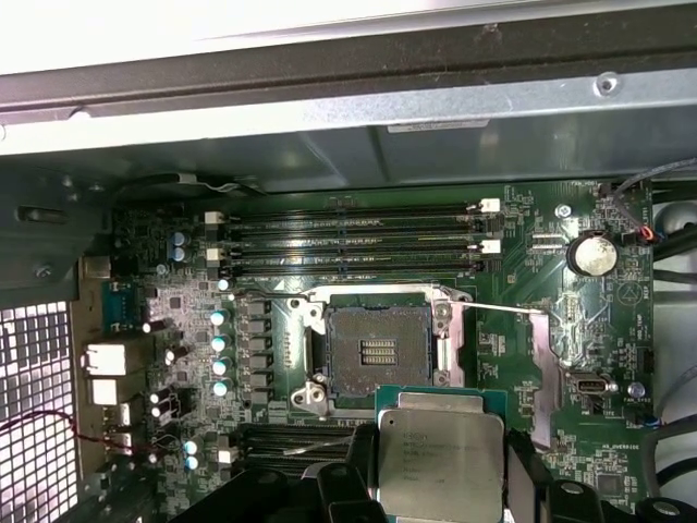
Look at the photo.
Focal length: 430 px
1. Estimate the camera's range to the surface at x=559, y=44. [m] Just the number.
0.084
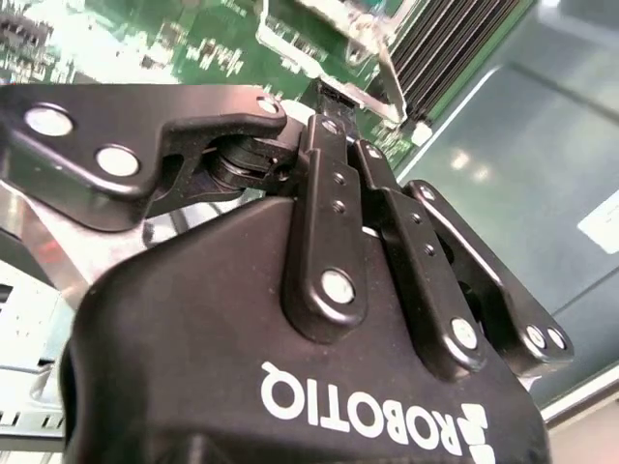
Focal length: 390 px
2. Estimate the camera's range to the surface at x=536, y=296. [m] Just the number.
0.142
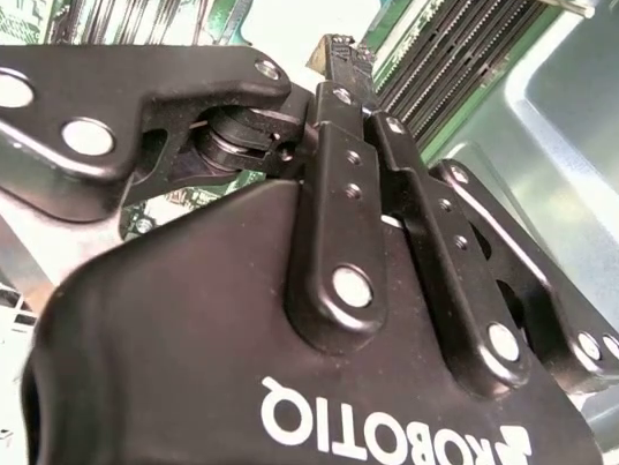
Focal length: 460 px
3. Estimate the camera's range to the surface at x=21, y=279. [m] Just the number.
0.072
